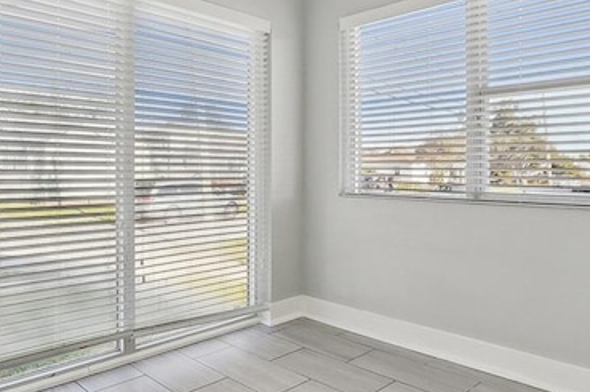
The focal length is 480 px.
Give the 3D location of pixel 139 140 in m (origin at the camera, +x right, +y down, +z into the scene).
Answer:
(-0.93, -0.34, 2.80)

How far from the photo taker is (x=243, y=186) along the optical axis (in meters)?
3.49

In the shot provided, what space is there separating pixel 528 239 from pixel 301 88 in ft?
6.31

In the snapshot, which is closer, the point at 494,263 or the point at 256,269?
the point at 494,263

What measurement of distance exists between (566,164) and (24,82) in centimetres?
281

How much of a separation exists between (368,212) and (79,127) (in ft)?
6.64

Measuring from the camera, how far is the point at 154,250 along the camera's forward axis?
2.91 m

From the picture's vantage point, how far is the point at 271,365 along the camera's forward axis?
2.90 meters

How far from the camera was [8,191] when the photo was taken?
2.24 metres

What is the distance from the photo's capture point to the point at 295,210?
3.85 metres

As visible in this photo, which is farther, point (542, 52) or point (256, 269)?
point (256, 269)

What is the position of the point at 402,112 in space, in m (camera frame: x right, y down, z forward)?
(0.70, -0.56, 3.31)

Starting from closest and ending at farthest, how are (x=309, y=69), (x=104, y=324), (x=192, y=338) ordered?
(x=104, y=324) → (x=192, y=338) → (x=309, y=69)

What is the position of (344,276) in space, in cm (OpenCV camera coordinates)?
(35, 59, 366)

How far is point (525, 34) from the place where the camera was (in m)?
2.78

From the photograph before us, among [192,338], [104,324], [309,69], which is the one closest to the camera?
[104,324]

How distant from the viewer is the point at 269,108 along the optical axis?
141 inches

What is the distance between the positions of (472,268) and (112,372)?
2.20 m

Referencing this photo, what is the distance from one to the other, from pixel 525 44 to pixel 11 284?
3.00 metres

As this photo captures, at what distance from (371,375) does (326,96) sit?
1980 mm

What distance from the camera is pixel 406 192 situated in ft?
10.9

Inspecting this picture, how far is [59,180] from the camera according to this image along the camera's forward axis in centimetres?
244

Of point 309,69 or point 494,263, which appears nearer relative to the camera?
point 494,263
